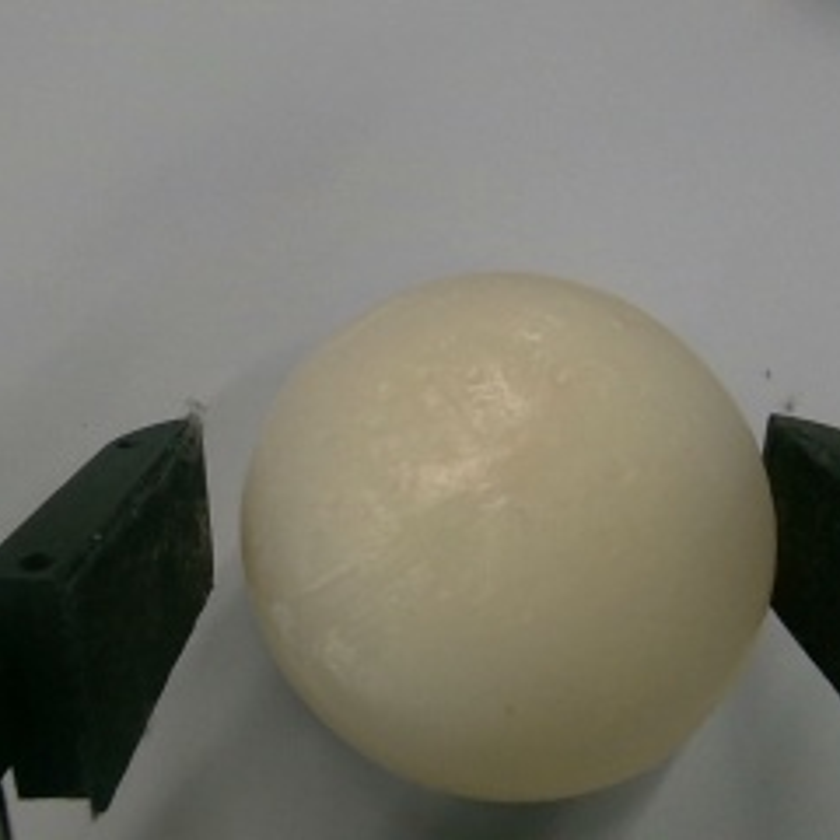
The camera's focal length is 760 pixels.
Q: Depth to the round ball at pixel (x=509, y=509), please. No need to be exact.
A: 9 cm
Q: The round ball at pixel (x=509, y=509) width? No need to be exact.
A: 6 cm
